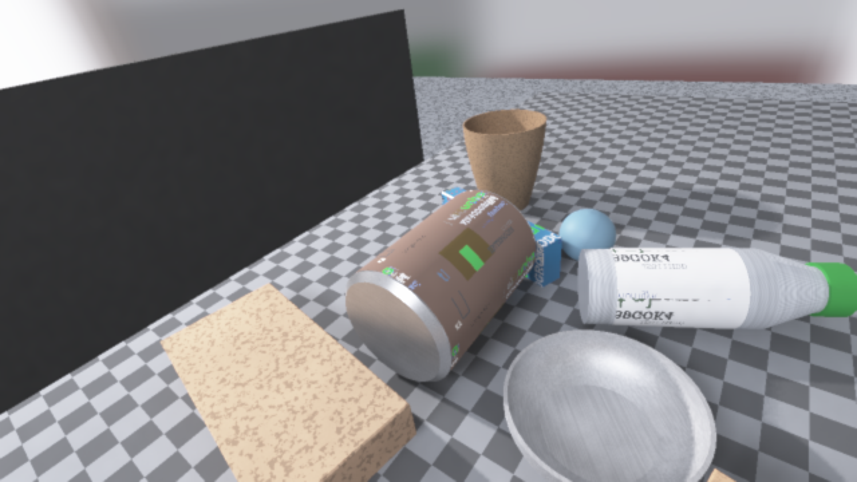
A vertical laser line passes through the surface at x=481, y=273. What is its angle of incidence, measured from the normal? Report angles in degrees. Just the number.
58
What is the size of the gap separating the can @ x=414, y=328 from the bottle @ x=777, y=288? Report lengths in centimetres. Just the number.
2.7
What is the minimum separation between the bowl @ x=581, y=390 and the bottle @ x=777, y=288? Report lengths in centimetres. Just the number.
1.7
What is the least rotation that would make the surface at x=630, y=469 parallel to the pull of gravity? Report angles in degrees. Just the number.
90
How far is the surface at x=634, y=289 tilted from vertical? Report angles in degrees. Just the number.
34
